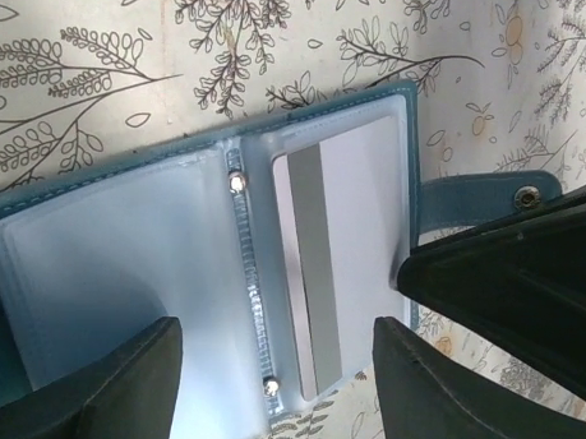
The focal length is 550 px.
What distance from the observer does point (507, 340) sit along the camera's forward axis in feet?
0.59

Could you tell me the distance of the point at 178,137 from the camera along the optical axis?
0.477 feet

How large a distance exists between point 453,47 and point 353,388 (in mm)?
138

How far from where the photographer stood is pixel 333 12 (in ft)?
0.56

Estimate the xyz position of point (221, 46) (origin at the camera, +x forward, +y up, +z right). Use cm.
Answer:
(14.8, 4.6, -1.9)

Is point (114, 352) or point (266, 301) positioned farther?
point (266, 301)

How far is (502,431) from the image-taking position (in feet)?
0.22

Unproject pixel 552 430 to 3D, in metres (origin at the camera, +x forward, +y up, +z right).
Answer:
(0.068, -0.027, 0.033)

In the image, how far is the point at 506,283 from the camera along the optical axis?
0.594 ft

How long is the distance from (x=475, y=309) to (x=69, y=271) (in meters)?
0.13

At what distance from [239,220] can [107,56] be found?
56mm

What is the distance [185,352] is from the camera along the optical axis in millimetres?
154

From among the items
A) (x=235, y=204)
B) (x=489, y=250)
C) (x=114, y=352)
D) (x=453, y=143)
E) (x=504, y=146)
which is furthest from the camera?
(x=504, y=146)

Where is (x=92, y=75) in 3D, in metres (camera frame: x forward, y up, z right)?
(0.128, 0.033, -0.046)

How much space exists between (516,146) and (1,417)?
9.50 inches

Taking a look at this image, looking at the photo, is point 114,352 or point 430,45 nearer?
point 114,352

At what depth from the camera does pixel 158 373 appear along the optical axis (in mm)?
119

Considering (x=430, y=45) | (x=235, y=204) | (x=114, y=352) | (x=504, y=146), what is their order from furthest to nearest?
(x=504, y=146), (x=430, y=45), (x=235, y=204), (x=114, y=352)

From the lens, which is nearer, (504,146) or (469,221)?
(469,221)

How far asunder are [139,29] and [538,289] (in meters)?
0.14

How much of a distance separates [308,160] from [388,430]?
0.265 ft

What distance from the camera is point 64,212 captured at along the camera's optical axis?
0.12m

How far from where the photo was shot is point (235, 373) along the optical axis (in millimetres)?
169
